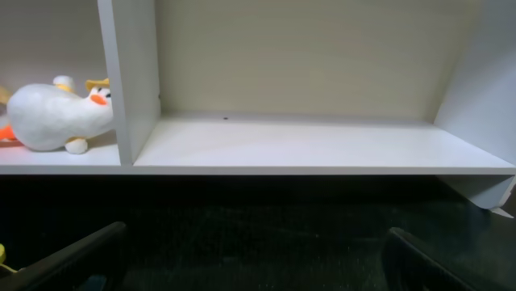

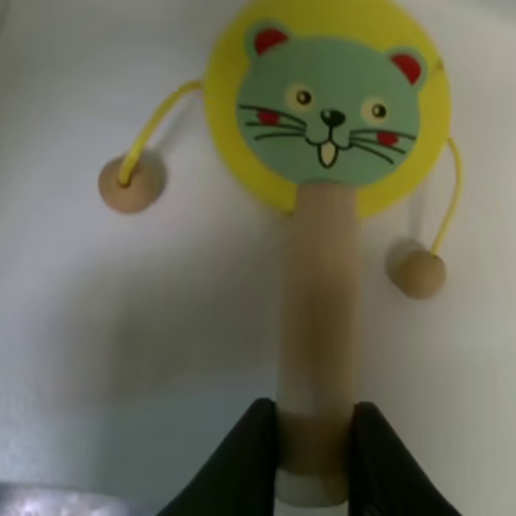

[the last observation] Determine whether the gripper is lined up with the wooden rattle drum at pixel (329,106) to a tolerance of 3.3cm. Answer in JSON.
{"result": false}
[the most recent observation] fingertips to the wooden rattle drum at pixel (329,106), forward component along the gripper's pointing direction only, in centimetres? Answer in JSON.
{"result_cm": 3.2}
